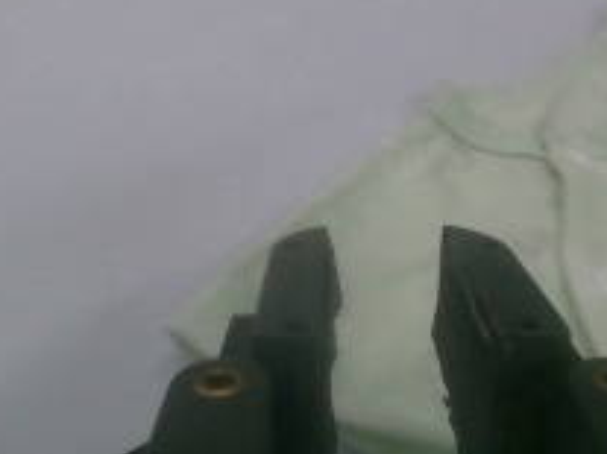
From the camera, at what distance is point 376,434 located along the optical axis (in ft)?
0.43

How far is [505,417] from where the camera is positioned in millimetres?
72

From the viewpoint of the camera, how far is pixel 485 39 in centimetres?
22.9

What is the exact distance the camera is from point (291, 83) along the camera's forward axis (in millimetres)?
201

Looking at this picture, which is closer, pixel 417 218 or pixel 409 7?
pixel 417 218

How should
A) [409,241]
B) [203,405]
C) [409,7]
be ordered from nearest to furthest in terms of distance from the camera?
[203,405]
[409,241]
[409,7]

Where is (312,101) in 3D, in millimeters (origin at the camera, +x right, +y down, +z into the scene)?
(3, -39, 196)

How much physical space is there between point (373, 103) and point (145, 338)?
103mm

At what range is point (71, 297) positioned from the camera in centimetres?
14.4

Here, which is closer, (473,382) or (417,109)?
(473,382)

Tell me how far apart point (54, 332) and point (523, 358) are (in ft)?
0.34

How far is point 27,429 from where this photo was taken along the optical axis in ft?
0.41

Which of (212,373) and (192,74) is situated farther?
(192,74)

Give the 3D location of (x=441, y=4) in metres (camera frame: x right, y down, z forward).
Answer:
(0.052, -0.084, 0.241)

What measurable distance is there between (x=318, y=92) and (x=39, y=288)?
0.10 m

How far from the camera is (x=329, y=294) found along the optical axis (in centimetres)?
9.0

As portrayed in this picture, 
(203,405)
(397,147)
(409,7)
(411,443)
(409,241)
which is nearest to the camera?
(203,405)

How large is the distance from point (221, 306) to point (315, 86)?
0.282 feet

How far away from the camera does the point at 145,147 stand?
17.6 centimetres

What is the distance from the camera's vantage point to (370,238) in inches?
6.46

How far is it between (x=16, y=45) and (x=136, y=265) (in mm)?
93

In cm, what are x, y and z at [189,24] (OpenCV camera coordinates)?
(-3.8, -6.7, 21.5)

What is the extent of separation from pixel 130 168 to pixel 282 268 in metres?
0.09
